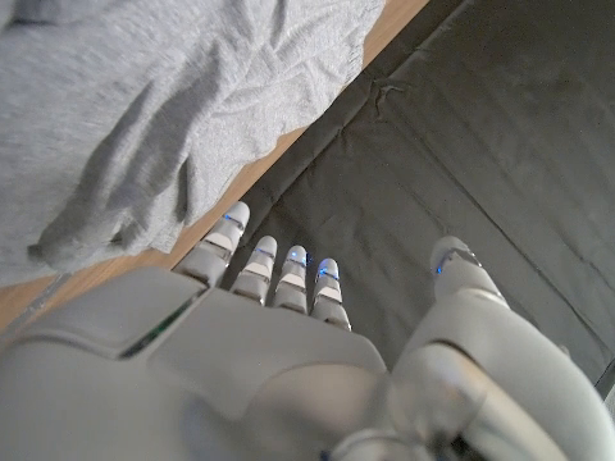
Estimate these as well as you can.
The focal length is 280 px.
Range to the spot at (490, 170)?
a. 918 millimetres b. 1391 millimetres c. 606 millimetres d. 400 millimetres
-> c.
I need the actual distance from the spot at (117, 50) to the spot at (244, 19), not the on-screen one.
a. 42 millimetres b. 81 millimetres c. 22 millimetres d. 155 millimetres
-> b.
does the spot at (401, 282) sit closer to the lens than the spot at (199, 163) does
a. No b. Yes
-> a.
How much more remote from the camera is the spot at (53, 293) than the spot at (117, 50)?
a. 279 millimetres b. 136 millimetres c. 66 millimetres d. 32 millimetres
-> b.
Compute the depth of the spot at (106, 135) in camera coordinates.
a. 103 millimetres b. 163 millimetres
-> b.
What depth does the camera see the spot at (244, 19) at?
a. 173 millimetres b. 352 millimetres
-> a.
